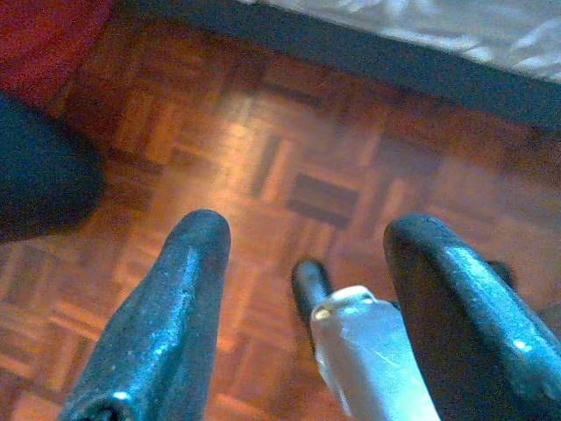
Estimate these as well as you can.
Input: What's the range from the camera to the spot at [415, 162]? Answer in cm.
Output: 65.8 cm
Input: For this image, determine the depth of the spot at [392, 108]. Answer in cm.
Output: 65.5 cm
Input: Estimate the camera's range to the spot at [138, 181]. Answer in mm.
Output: 702 mm
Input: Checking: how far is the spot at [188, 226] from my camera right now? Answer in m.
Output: 0.087 m
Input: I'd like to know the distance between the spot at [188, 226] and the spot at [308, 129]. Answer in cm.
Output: 60.8 cm
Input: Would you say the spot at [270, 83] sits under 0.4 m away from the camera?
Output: No
